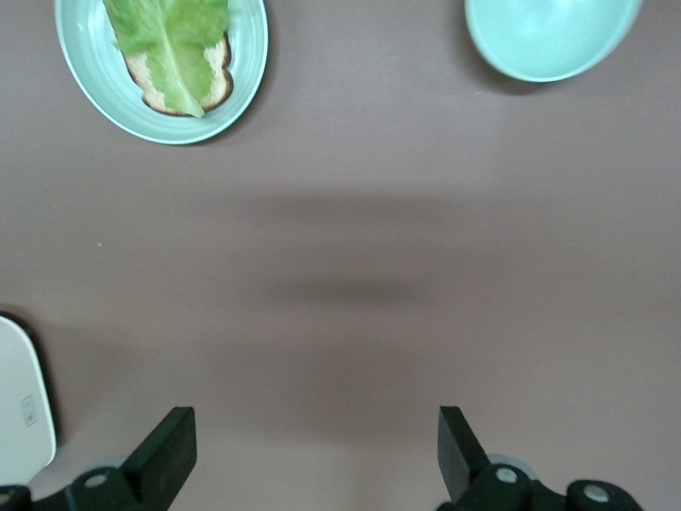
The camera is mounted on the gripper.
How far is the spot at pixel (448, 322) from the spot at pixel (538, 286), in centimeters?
Straight line: 10.7 cm.
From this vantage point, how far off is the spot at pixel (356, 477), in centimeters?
54.9 cm from the camera.
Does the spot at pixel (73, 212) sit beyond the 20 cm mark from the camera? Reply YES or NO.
YES
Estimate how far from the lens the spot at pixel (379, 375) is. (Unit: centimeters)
It's about 50.2 cm away.
